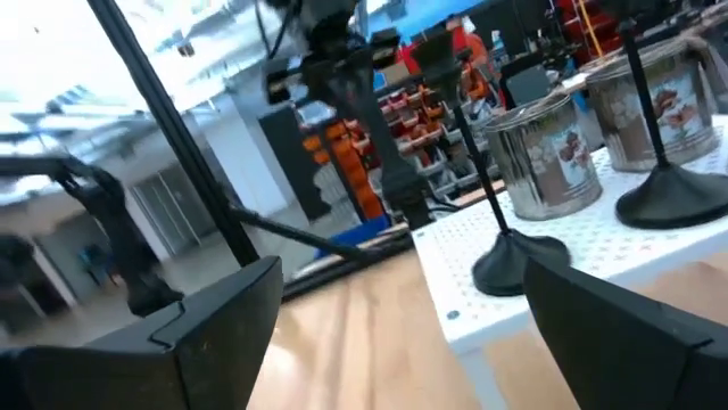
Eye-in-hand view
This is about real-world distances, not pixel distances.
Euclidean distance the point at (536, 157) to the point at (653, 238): 10.5 centimetres.
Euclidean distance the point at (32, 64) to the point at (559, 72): 424.1 centimetres.
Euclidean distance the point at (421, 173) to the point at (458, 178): 179.2 centimetres.
